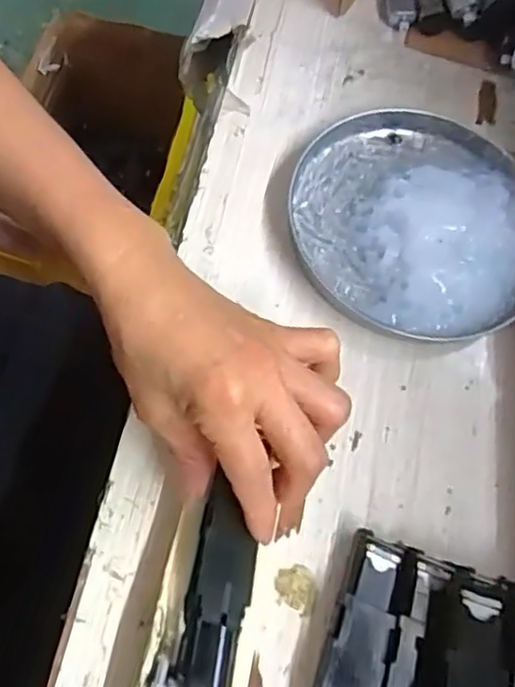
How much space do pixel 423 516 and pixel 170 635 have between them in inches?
5.37

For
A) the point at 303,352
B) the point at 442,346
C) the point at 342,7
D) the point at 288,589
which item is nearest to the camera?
the point at 303,352

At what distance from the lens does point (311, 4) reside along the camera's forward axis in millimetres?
434

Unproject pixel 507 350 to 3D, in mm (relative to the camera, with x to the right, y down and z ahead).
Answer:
(132, -2, 383)

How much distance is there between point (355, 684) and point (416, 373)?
0.147m

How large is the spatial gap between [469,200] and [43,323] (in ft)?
1.001

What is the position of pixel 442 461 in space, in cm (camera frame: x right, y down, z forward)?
(9.1, 5.4, 36.7)

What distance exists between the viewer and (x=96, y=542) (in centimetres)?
33.0

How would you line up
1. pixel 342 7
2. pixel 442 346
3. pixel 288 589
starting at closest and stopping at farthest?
pixel 288 589 → pixel 442 346 → pixel 342 7

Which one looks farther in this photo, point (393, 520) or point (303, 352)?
point (393, 520)

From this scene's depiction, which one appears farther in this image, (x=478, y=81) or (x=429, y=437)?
(x=478, y=81)

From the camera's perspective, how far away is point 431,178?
1.288 ft

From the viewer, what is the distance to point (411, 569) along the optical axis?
1.098 ft

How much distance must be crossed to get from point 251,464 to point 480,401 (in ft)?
0.526

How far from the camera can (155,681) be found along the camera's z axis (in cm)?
29.5

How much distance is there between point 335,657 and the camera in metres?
0.319

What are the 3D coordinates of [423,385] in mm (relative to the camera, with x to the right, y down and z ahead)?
(86, 17, 376)

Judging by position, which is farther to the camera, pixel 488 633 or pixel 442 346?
pixel 442 346

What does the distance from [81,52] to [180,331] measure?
1.991 ft

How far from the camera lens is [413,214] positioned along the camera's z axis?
38.3 cm

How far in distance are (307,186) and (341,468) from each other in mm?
163

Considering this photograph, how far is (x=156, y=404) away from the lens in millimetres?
278

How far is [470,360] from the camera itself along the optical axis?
0.380 metres
